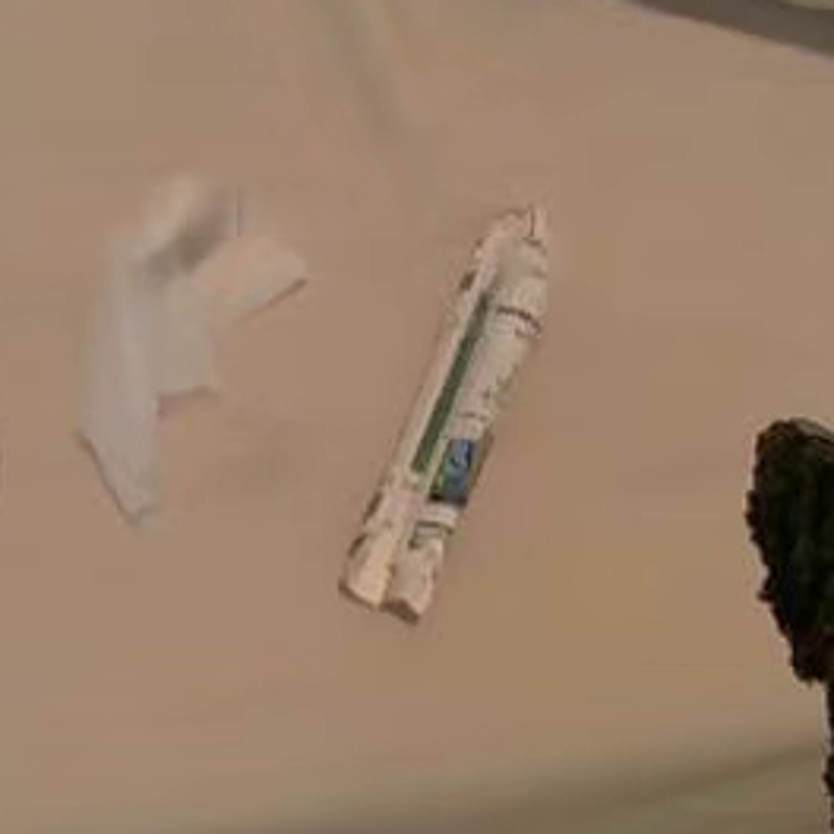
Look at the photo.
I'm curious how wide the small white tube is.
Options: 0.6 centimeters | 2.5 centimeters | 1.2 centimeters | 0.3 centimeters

2.5 centimeters

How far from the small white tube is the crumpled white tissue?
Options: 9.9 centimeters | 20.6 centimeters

9.9 centimeters

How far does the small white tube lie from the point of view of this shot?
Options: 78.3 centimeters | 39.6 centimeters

39.6 centimeters

